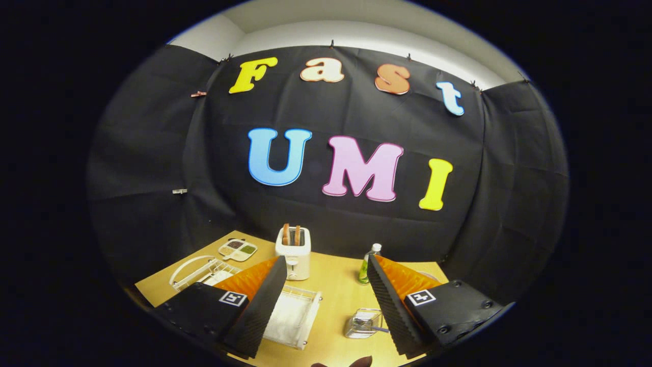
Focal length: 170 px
lens-to-point at (417, 290) distance: 7.4 cm
the point at (231, 162) camera distance: 78.5 cm
the point at (277, 305) camera depth: 37.1 cm
